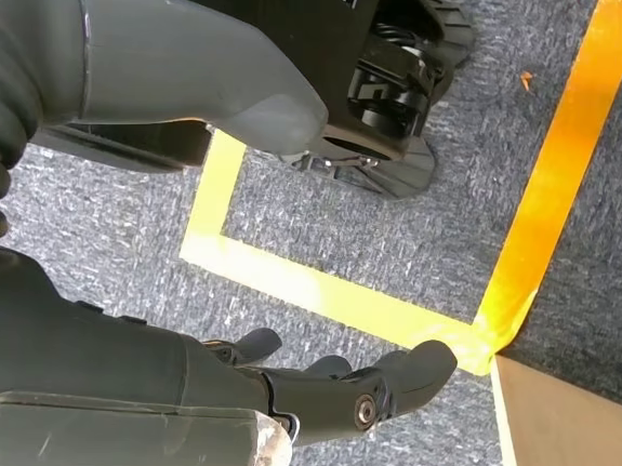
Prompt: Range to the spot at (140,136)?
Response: 17.8 centimetres

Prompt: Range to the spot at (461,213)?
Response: 67.5 centimetres

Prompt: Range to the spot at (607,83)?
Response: 61.4 centimetres

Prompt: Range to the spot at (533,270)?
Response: 64.0 centimetres

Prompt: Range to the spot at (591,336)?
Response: 61.4 centimetres

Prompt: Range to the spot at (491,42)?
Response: 66.6 centimetres

